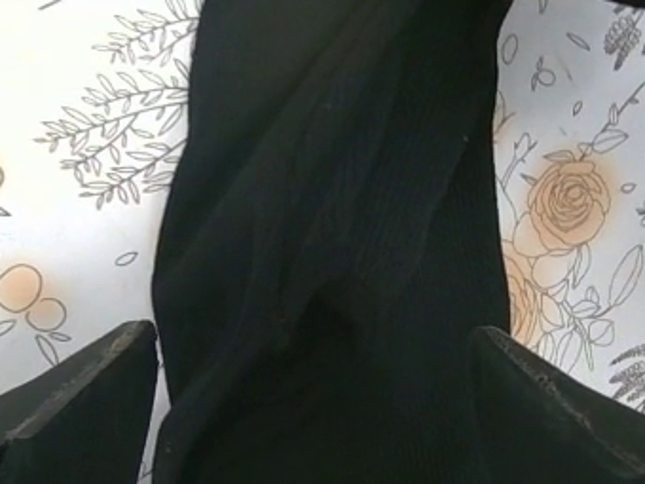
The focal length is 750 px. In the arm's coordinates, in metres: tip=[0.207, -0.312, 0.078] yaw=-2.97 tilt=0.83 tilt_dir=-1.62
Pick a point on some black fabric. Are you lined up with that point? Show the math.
Black fabric: at (329, 270)
Going straight down, the gripper lands at: (278, 316)
Gap right in the image: about 0.013 m
Gap up in the image: about 0.011 m
Image right, in the arm's axes = (cos(yaw), sin(yaw)) = (cos(-2.97), sin(-2.97)) = (-0.985, -0.171)
Image up, in the arm's axes = (-sin(yaw), cos(yaw)) = (0.171, -0.985)
Move = gap right * image right + gap up * image up = 0.013 * (-0.985, -0.171) + 0.011 * (0.171, -0.985) = (-0.011, -0.013) m
Goal = tip + move = (0.207, -0.312) + (-0.011, -0.013) = (0.196, -0.325) m
Distance to move = sqrt((-0.011)^2 + (-0.013)^2) = 0.017 m
Lined up (within 0.02 m)? 0.017 < 0.02, so yes
